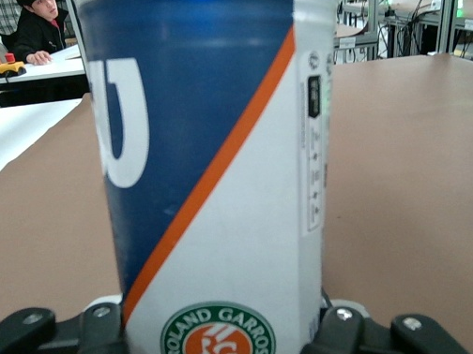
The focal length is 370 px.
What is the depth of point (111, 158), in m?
0.091
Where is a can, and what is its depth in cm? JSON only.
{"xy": [209, 48], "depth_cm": 7.6}
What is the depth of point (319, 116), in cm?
9.2
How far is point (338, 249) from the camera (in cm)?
39.4
